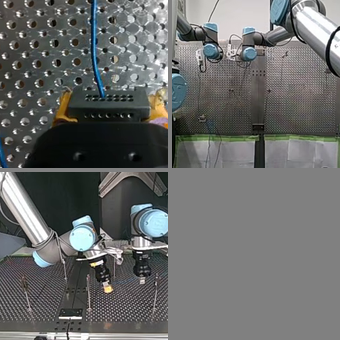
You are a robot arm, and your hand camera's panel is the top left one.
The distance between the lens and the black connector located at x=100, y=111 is 0.109 metres.
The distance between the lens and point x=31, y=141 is 0.244 metres.
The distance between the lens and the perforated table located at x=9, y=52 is 0.233 metres.
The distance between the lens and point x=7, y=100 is 0.240 metres.
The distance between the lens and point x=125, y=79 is 0.229 metres.
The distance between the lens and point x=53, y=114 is 0.239 metres.
